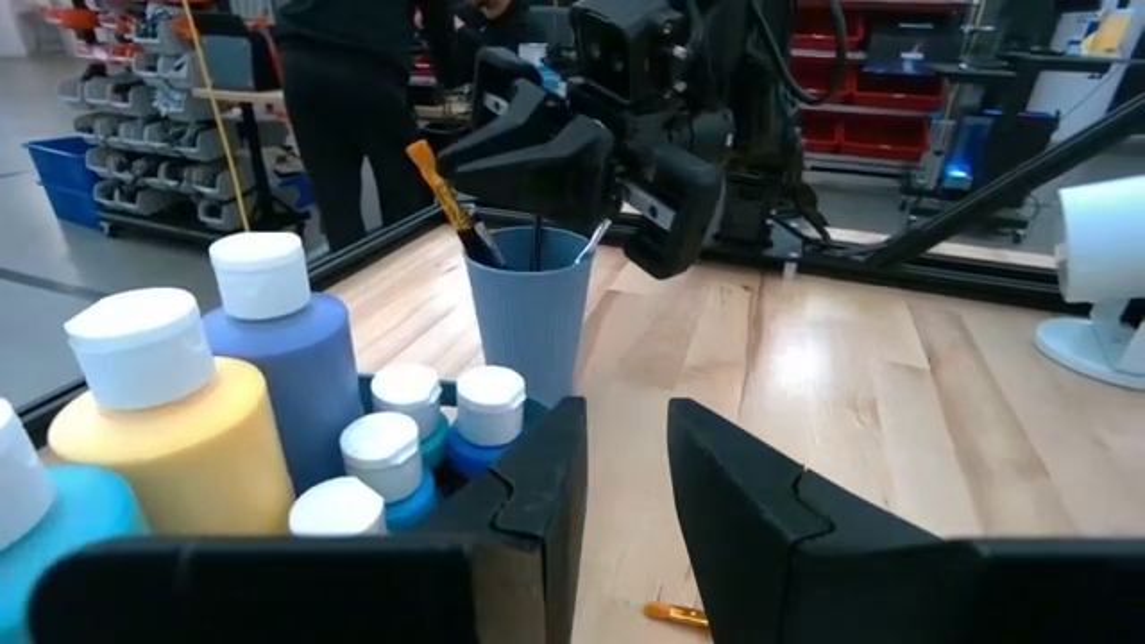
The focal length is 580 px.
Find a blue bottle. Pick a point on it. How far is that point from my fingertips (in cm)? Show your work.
Where the fingertips would meet: pixel (630, 428), depth ≈ 11.0 cm
Blue bottle: pixel (279, 324), depth ≈ 19.3 cm
Forward = object depth − fingertip depth = 19.3 − 11.0 = 8.3 cm
Right of the fingertips ≈ -11.0 cm
Down from the fingertips ≈ -2.0 cm
Straight-line distance = √(forward² + right² + down²) = √(8.3² + (-11.0)² + (-2.0)²) = 13.9 cm
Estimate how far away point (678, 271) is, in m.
0.30
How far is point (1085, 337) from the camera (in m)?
0.49
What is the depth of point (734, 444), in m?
0.08
